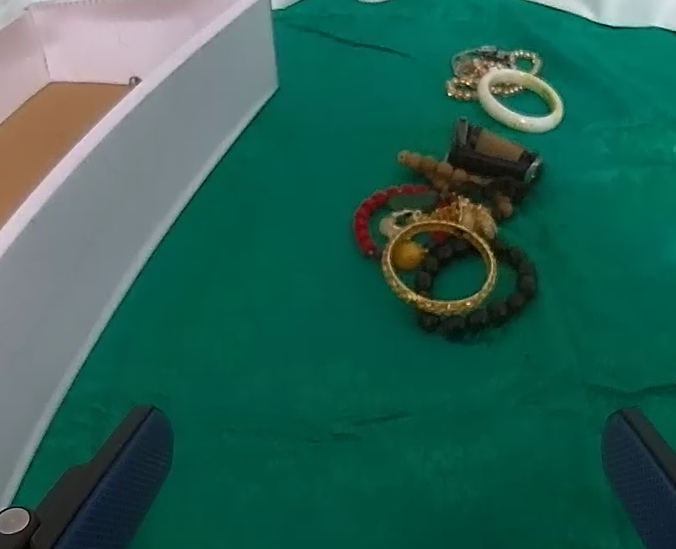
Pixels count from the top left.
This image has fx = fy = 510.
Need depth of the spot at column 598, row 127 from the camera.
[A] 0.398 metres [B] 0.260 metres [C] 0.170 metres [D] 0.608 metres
[A] 0.398 metres
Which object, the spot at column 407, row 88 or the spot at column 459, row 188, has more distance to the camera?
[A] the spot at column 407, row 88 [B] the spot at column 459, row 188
[A] the spot at column 407, row 88
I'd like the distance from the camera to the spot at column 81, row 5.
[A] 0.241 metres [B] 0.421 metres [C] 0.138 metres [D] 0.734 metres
[B] 0.421 metres
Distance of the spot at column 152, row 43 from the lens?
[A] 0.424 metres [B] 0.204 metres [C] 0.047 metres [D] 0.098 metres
[A] 0.424 metres
